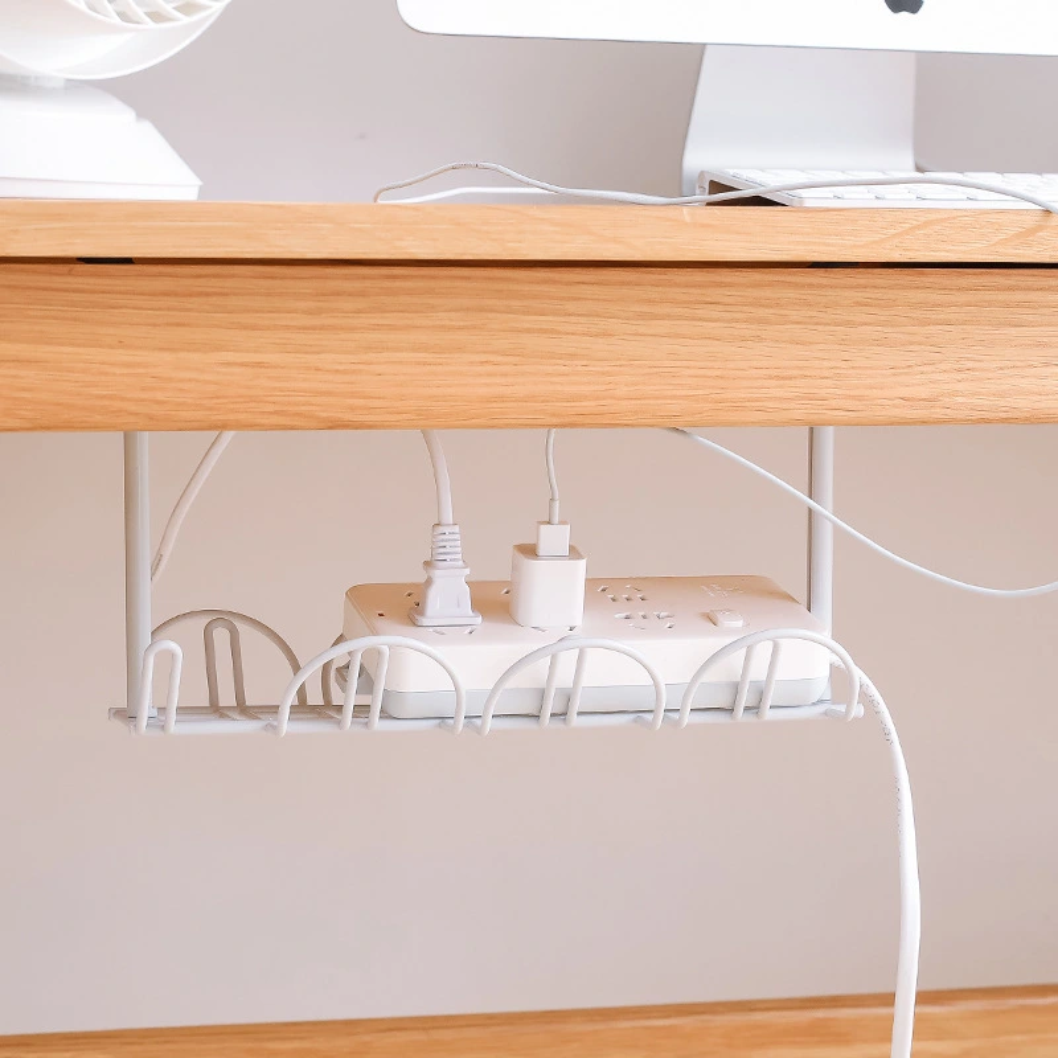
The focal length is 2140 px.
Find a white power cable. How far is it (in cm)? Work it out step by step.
Location: (443, 557)
Endpoints: (435, 430), (448, 626)
Apparent span = sqrt((448 - 435)^2 + (626 - 430)^2) = 196 px
True span: about 8.9 cm
Distance from the camera = focal length * true span / apparent span = 2140 * 8.9 / 196 = 97.2 cm
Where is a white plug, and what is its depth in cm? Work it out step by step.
Location: (548, 579)
Endpoints: (545, 627), (550, 523)
Apparent span = sqrt((550 - 545)^2 + (627 - 523)^2) = 104 px
True span: about 4.7 cm
Distance from the camera = focal length * true span / apparent span = 2140 * 4.7 / 104 = 96.7 cm
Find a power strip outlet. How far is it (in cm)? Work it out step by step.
Location: (609, 676)
Endpoints: (347, 636), (823, 648)
Apparent span = sqrt((823 - 347)^2 + (648 - 636)^2) = 476 px
True span: about 21.3 cm
Distance from the camera = focal length * true span / apparent span = 2140 * 21.3 / 476 = 95.8 cm
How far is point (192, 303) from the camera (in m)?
0.754
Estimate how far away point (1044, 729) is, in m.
1.439
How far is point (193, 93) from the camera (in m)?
1.205
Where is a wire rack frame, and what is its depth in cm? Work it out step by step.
Location: (376, 716)
Endpoints: (117, 710), (857, 684)
Apparent span = sqrt((857 - 117)^2 + (710 - 684)^2) = 740 px
True span: about 32.3 cm
Distance from the camera = focal length * true span / apparent span = 2140 * 32.3 / 740 = 93.4 cm
